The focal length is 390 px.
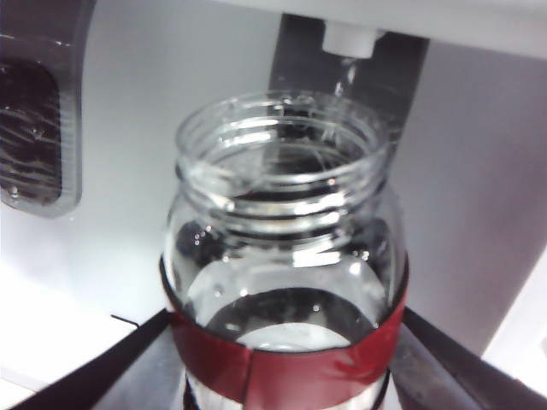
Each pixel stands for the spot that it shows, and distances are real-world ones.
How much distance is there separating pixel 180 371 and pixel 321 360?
1.52 inches

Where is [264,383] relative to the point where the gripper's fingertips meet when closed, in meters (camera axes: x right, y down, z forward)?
(0.006, -0.002, -0.020)

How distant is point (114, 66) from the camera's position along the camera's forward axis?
13.2 centimetres

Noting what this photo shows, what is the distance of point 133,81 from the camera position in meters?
0.133

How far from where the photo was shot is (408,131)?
11.4 centimetres

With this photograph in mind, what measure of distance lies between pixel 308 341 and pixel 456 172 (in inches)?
2.86

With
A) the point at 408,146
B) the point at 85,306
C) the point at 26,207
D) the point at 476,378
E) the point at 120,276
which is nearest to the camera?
the point at 476,378

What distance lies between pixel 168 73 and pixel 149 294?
141mm

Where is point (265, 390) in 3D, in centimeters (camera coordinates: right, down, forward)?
(-0.3, 3.7, 7.7)

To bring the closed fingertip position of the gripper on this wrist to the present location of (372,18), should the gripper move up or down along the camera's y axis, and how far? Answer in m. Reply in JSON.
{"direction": "up", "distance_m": 0.075}

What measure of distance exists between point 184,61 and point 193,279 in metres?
0.074

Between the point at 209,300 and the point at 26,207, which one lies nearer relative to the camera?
the point at 209,300

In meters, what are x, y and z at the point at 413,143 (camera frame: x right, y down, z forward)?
(0.040, -0.018, 0.116)

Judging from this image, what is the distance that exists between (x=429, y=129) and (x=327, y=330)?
0.067 m

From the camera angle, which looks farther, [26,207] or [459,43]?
[26,207]

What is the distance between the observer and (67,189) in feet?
0.478

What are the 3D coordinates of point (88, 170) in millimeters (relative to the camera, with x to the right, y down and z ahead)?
(-81, -14, 166)

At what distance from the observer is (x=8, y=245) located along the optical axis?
0.210m

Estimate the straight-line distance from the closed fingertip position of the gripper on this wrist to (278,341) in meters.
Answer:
0.025

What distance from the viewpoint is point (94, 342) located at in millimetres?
243

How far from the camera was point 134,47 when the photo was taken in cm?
12.6

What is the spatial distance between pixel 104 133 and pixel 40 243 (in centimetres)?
11.0

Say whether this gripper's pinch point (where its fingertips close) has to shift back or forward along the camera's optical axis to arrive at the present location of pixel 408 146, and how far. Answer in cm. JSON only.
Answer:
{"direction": "forward", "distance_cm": 2.1}

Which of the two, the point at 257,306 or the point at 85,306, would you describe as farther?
the point at 85,306

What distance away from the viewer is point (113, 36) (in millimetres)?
124

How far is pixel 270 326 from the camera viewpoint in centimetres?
7.6

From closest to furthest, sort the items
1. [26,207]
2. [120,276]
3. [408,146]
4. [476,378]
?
[476,378] < [408,146] < [26,207] < [120,276]
